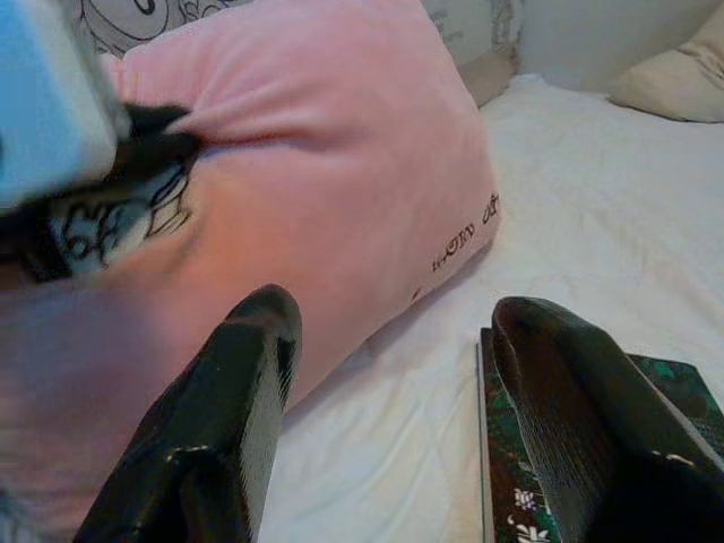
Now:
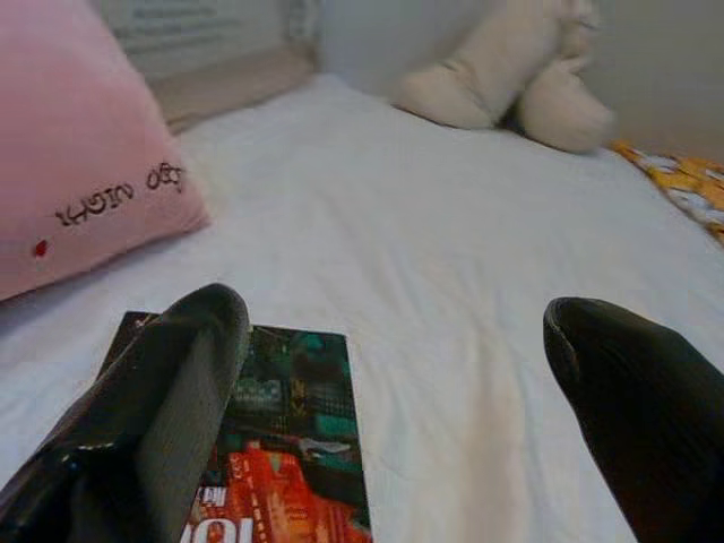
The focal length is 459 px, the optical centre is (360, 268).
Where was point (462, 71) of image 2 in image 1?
[707, 55]
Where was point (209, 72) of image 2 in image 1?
hidden
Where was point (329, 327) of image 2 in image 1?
[667, 355]
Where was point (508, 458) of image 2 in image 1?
out of view
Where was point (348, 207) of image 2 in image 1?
[618, 220]
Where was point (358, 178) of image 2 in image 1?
[613, 187]
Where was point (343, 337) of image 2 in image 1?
[692, 367]
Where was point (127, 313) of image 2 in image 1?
[481, 329]
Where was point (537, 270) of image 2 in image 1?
out of view
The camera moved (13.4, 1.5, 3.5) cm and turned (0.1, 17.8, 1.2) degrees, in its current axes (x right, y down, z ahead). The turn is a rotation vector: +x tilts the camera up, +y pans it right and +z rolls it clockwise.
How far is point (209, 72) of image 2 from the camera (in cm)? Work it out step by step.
In image 1: hidden, so can't triangulate
Estimated depth: about 78.7 cm
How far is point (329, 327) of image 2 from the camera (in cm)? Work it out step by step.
In image 1: (667, 355)
Lens distortion: small
Without the rotation = (667, 355) rotated by (-0.1, -17.8, -1.2) degrees = (493, 340)
Shift in x = 493 - 329 = 164 px
Pixels from centre = 493 - 360 = 133 px
Depth = (focal length * move right - pixels from centre * move ahead) / shift = (459 * 13.4 - 133 * 3.5) / 164 = (6150.6 - 465.5) / 164 = 5685.1 / 164 = 34.7 cm
